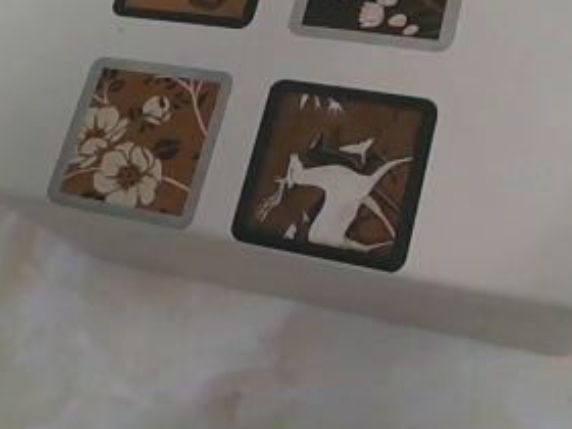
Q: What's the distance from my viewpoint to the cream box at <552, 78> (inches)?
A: About 6.7 in.
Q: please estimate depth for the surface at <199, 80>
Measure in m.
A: About 0.192 m.
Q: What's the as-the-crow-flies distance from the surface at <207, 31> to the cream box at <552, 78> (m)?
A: About 0.082 m.
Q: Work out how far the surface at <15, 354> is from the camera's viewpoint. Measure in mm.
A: About 278 mm.
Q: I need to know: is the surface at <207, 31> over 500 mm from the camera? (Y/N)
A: N.
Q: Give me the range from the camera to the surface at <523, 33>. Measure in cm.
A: About 17.4 cm.
